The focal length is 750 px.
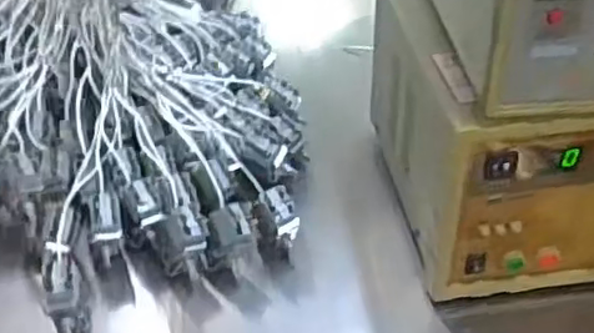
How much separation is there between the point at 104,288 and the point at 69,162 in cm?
13.2

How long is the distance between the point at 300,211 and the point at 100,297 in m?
0.205

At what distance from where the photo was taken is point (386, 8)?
676 mm

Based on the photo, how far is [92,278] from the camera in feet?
2.095

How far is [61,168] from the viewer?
2.247ft

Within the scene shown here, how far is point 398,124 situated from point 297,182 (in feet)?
0.407

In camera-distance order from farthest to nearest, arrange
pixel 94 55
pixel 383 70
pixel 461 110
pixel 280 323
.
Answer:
pixel 94 55 > pixel 383 70 > pixel 280 323 > pixel 461 110

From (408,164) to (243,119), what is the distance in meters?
0.170

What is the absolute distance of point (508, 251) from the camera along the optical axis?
1.938 feet

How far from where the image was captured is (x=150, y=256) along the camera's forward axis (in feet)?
2.169

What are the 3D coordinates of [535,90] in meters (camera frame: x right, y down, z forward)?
(0.154, -0.049, 0.482)

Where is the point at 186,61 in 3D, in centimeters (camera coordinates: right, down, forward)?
(-11.7, -11.1, 80.4)

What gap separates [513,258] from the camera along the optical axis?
0.589 m

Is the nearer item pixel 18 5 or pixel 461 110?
pixel 461 110

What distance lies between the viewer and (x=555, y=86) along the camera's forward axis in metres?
0.482

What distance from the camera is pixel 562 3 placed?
1.468ft

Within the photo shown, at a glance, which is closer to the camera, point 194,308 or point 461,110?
point 461,110

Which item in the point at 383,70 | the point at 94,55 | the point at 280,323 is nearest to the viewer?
the point at 280,323

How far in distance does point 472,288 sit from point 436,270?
36 mm

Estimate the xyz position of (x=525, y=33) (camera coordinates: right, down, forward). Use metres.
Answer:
(0.140, -0.081, 0.457)

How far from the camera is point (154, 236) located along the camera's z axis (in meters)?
0.654

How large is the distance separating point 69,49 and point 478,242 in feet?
1.537

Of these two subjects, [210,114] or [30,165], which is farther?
[210,114]
